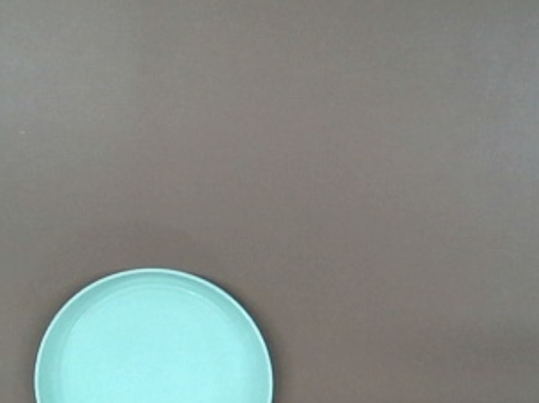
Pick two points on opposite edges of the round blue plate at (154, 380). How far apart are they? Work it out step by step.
Actual size ≈ 19.7 cm
Edge pixels: (36, 382), (271, 382)
Size in the image = 271 − 36 = 235 px
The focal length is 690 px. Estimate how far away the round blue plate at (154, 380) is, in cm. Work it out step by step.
Depth = focal length × actual size / size in the image = 690 × 19.7 / 235 = 57.8 cm
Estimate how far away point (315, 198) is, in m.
0.568
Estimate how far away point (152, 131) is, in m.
0.562
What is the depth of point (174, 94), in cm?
55.7
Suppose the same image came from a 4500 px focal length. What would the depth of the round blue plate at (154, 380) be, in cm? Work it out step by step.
Depth = focal length × actual size / size in the image = 4500 × 19.7 / 235 = 377.2 cm
